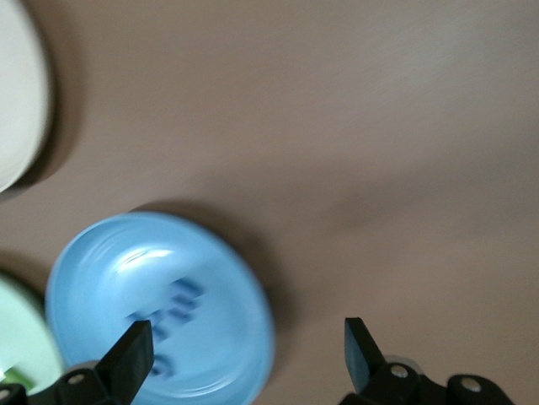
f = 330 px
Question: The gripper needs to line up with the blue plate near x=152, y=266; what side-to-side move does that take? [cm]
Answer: Left by 8.9cm

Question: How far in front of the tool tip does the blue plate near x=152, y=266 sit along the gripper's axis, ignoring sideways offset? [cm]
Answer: About 11.3cm

